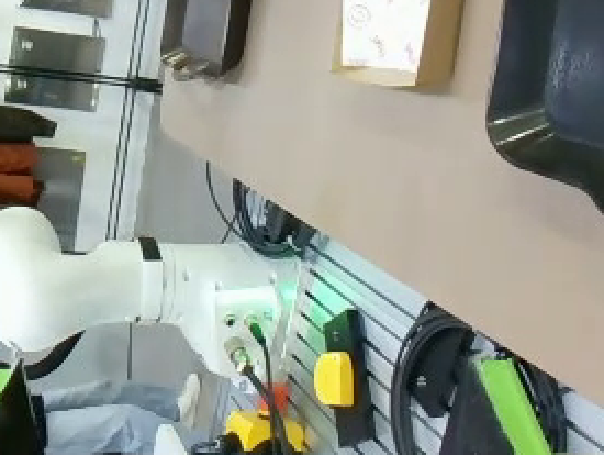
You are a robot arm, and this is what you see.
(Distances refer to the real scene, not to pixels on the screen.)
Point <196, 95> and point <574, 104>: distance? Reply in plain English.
The vector from point <196, 95> to point <574, 104> has a length of 69.2 centimetres.
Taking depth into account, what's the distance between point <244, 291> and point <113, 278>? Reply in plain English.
Straight-line distance, point <244, 291> to point <113, 278>: 17.4 centimetres.
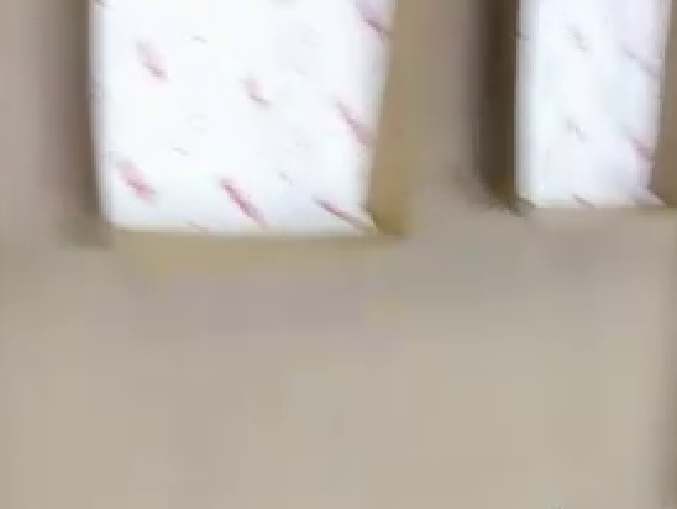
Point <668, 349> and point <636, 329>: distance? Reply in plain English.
The vector from point <668, 349> to point <636, 329> has a length of 3.8 centimetres.
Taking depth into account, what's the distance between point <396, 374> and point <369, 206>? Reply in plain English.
Straight-line distance, point <396, 374> to point <369, 206>: 8.2 centimetres.
